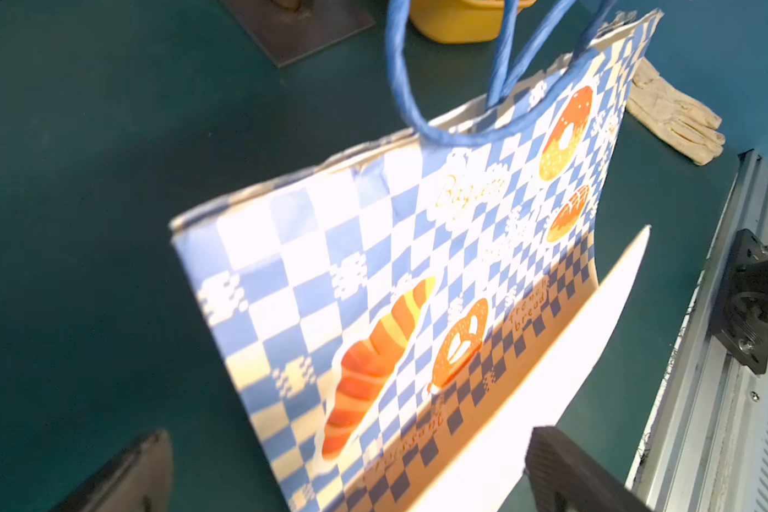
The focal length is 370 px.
Prompt: Quick check: is the dark base plate at (288, 9) on the right side of the gripper? Return a boolean.
Response: False

Prompt: Would moving the gripper ahead by 19 cm leave its fingertips short of the dark base plate at (288, 9)? Return a boolean.
Response: True

